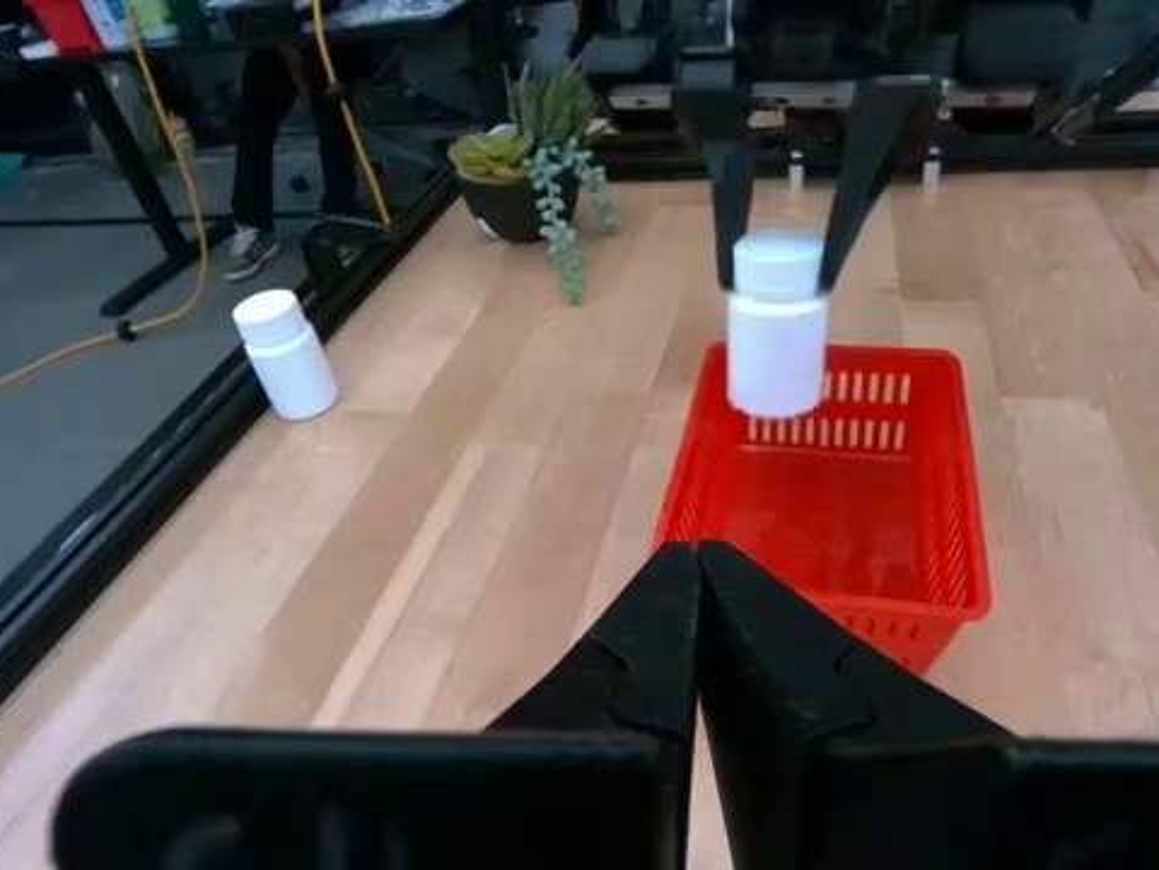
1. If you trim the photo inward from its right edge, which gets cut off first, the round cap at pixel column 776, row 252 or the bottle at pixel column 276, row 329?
The round cap
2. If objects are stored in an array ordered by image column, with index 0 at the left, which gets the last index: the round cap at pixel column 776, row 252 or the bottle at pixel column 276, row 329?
The round cap
